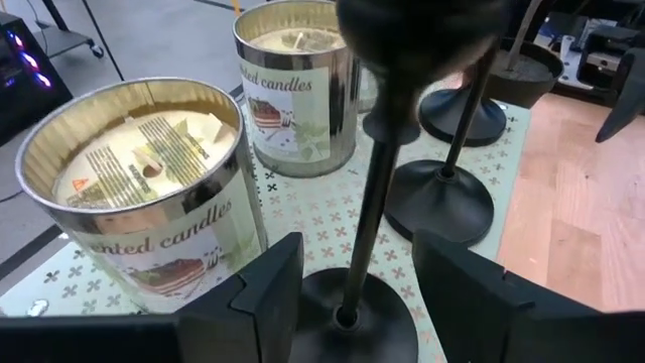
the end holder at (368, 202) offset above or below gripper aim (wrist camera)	2.2 centimetres up
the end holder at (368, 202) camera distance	8.5 centimetres
